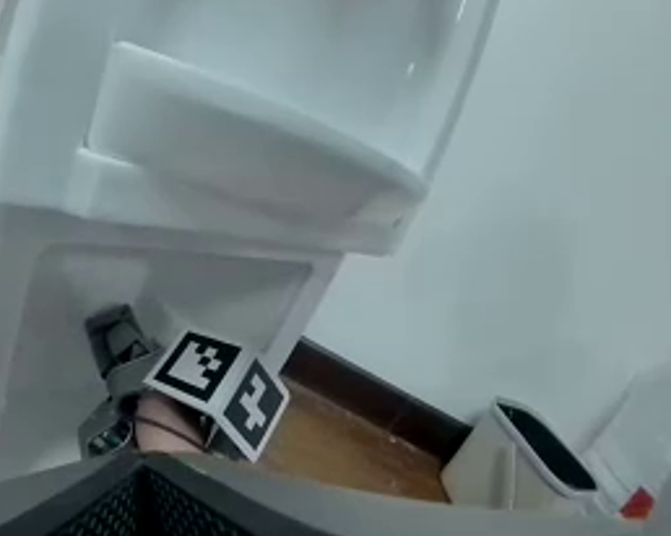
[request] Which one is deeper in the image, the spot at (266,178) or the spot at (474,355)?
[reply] When the spot at (474,355) and the spot at (266,178) are compared by camera distance, the farther is the spot at (474,355).
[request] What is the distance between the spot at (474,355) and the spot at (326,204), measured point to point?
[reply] The 3D distance between the spot at (474,355) and the spot at (326,204) comes to 75.3 cm.
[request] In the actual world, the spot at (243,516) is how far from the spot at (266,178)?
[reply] The distance separating the spot at (243,516) and the spot at (266,178) is roughly 11.9 cm.
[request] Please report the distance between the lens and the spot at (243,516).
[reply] From the lens, the spot at (243,516) is about 7.3 cm away.
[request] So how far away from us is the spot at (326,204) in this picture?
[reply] The distance between the lens and the spot at (326,204) is 19.8 cm.
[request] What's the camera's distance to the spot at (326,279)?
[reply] Along the camera's viewing axis, the spot at (326,279) is 36.4 cm out.
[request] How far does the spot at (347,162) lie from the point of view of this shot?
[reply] The range from the camera to the spot at (347,162) is 16.4 cm.
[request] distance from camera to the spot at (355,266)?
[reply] The spot at (355,266) sits 83.5 cm from the camera.
